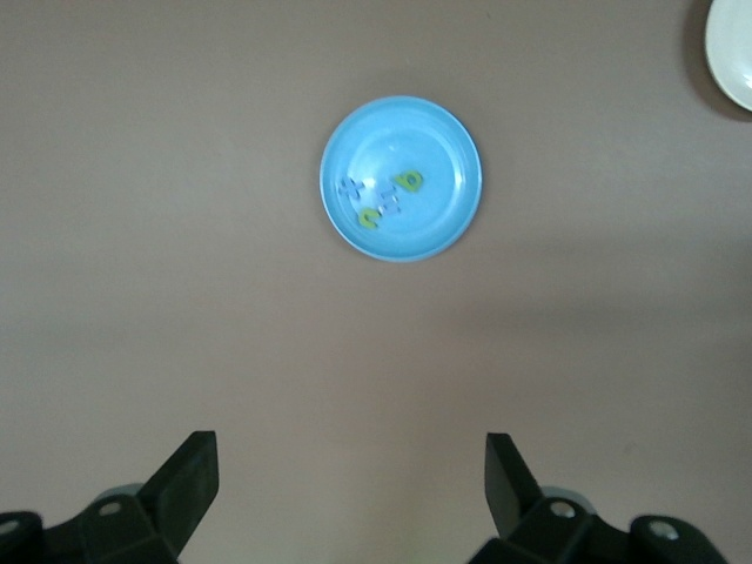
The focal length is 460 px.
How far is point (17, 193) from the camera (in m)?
0.616
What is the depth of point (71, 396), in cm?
66.4
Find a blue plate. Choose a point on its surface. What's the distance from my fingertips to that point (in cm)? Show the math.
Where the fingertips would meet: pixel (351, 459), depth ~ 16.4 cm
Blue plate: pixel (445, 223), depth ~ 58.1 cm
Forward = object depth - fingertip depth = 58.1 - 16.4 = 41.7 cm
Right of the fingertips ~ 9.5 cm
Down from the fingertips ~ -14.3 cm
Straight-line distance = sqrt(forward**2 + right**2 + down**2) = sqrt(41.7**2 + 9.5**2 + (-14.3)**2) = 45.1 cm
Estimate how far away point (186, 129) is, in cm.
59.0
